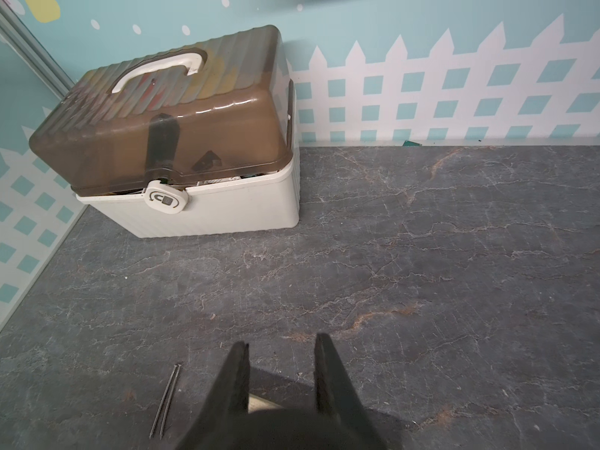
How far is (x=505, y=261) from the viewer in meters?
0.35

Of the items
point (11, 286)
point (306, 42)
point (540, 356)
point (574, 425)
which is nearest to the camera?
point (574, 425)

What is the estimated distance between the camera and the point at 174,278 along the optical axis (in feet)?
1.32

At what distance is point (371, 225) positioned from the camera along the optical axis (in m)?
0.41

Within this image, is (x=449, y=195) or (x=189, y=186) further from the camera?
(x=449, y=195)

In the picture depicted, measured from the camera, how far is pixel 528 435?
26.9 centimetres

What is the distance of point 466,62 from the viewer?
0.40 m

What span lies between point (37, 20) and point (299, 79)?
512 mm

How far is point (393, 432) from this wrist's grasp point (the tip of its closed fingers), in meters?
0.26

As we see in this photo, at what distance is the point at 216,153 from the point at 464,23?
1.225 feet

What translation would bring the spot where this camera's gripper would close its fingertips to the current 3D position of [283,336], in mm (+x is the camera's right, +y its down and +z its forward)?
(-19, 89, 242)

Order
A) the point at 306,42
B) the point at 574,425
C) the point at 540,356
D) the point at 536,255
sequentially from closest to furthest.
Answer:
the point at 574,425, the point at 540,356, the point at 536,255, the point at 306,42

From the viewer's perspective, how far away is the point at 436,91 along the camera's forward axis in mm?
437

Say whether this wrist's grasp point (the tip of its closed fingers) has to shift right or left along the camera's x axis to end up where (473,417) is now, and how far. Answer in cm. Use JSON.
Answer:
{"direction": "right", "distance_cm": 17.8}

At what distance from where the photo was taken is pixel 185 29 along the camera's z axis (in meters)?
0.41

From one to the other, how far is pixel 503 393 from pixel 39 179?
842 mm

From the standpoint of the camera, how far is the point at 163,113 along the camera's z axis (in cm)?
25.1

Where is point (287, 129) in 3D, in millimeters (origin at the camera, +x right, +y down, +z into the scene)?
(-16, -109, 303)

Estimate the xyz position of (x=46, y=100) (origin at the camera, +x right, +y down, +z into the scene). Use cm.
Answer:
(-55.8, -25.5, 49.1)

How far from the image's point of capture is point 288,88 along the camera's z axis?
0.35 meters

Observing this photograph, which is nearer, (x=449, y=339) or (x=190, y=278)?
(x=449, y=339)

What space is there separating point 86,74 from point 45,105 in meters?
0.28

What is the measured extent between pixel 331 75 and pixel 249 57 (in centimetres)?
21.1

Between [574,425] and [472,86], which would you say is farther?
[472,86]

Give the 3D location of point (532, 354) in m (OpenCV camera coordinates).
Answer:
(0.247, 0.130, 0.300)

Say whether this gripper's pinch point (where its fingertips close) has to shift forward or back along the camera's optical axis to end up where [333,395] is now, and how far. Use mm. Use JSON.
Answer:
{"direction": "back", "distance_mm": 27}

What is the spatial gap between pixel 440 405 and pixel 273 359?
18.6cm
